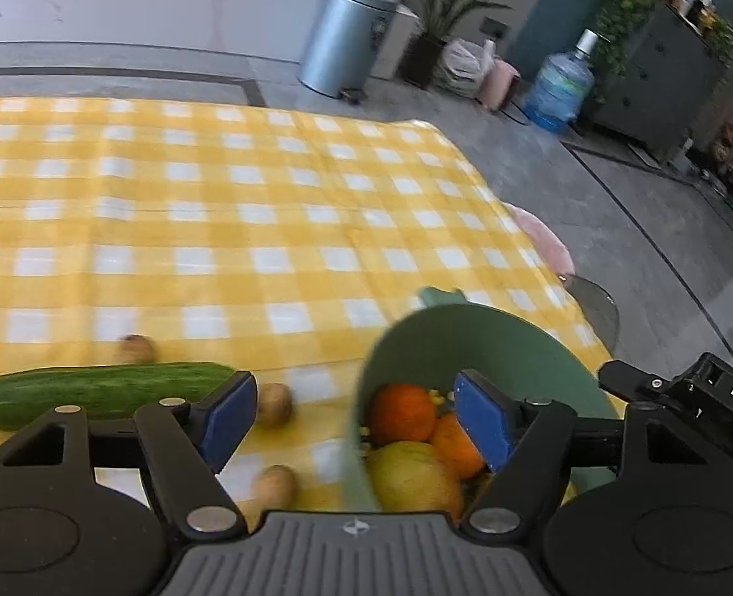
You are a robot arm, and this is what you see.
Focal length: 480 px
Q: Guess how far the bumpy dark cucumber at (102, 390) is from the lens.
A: The depth is 0.221 m.
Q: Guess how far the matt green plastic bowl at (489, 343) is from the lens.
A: The depth is 0.324 m.
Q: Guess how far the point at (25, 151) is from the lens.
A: The depth is 0.344 m.
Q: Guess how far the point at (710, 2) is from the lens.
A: The depth is 2.156 m.
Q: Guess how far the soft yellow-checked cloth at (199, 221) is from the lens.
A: The depth is 0.377 m.
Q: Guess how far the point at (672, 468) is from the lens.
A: The depth is 0.067 m.
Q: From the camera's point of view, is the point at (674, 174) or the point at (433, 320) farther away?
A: The point at (674, 174) is the more distant one.
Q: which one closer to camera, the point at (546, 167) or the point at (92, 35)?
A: The nearer one is the point at (92, 35).
